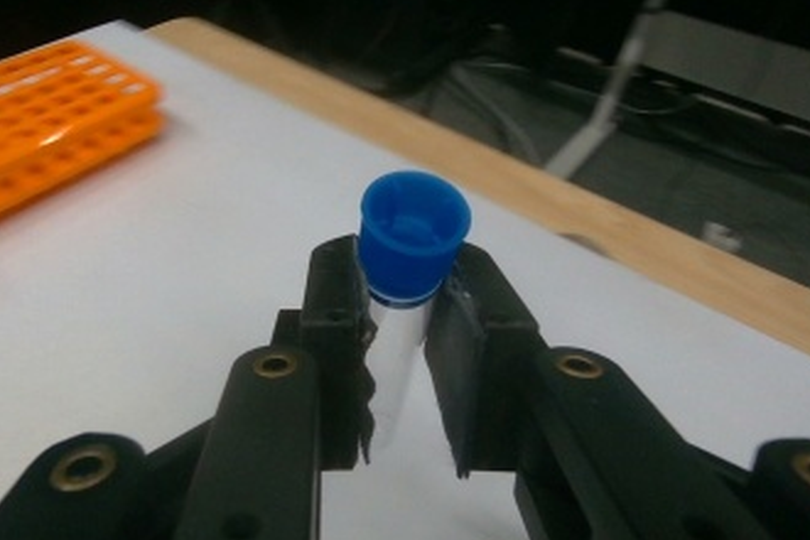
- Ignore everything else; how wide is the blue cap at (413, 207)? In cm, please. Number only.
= 1.6
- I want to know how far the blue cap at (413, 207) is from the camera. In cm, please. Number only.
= 8.5
